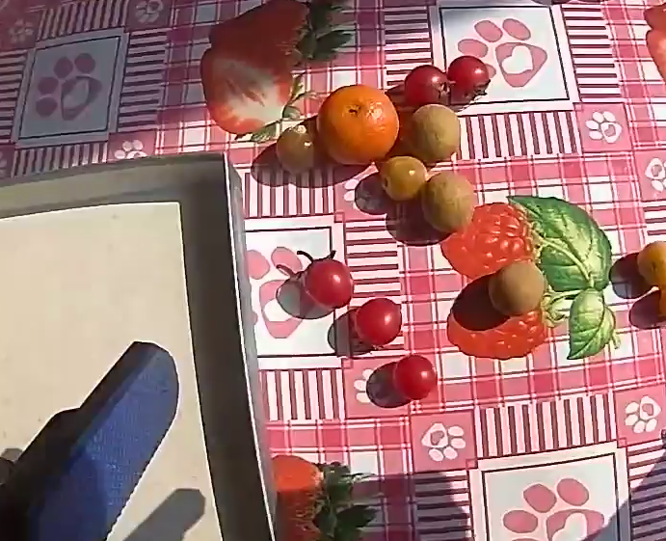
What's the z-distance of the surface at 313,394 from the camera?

0.287m

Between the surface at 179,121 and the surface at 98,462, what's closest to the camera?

The surface at 98,462

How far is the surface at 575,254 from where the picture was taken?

0.293m

